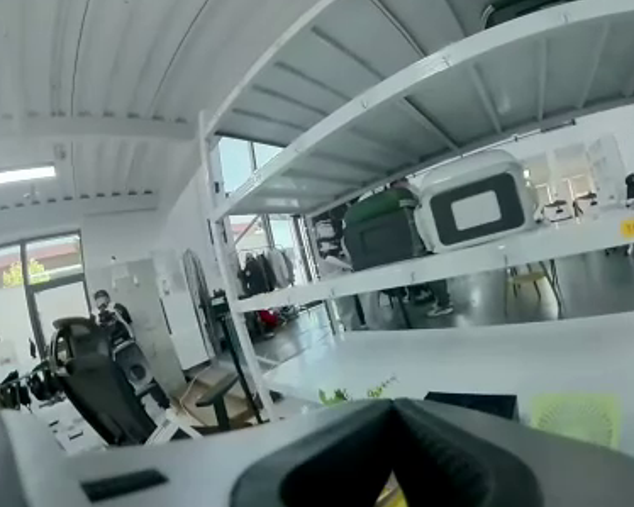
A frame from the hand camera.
Query: Tell me how far into the scene the surface at 526,401 sits, measured from the camera. Answer in centimetres.
Result: about 41.2cm
Query: I want to know how far the surface at 212,70 is from the camera. Answer in centimetres.
Result: about 198.7cm
Query: From where this photo was taken, how far away is the surface at 268,112? Answer in centimetres.
Result: about 120.8cm
Query: Is it the case that the surface at 545,417 lies farther from the camera than the surface at 289,384? Write 1 for yes and 0 for no.
Result: 0
Query: Depth-wise, which is further back, the surface at 487,387 or the surface at 436,126?
Result: the surface at 436,126
Query: What's the spatial distance between the surface at 526,401 and the surface at 436,126? Answer in centimetres.
Result: about 84.9cm
